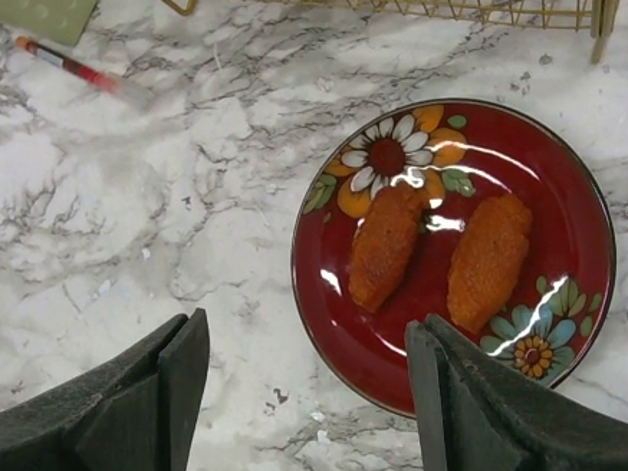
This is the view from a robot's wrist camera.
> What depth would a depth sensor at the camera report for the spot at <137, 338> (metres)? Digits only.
0.375
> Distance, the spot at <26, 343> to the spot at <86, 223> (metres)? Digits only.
0.104
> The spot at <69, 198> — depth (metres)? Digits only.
0.413
